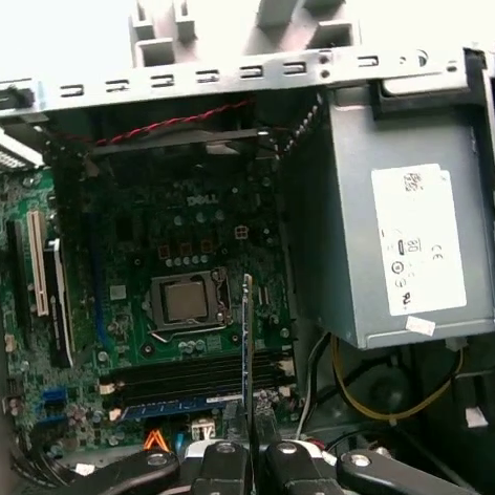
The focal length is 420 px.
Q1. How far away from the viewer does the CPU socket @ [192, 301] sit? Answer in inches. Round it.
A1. 14 in or so.

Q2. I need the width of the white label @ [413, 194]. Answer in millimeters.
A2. I'd estimate 42 mm.

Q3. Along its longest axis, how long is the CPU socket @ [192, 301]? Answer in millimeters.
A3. 67 mm end to end.

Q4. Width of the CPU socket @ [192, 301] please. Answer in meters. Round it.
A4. roughly 0.05 m

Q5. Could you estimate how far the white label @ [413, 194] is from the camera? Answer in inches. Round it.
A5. Around 9 in.

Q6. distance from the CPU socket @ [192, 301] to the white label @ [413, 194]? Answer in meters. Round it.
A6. 0.20 m

